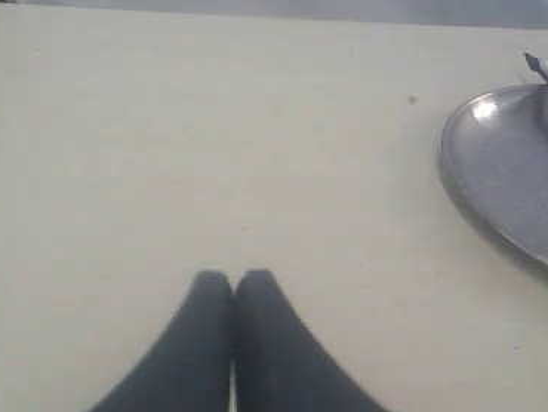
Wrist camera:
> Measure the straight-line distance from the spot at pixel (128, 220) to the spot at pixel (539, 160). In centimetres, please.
~28.0 centimeters.
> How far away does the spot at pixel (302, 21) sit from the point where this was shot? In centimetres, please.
~67.2 centimeters.
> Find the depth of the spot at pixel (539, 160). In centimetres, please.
~50.5 centimeters.
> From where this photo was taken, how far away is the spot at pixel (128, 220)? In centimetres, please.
~41.9 centimeters.
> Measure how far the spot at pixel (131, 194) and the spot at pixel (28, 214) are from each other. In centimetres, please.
~6.0 centimeters.
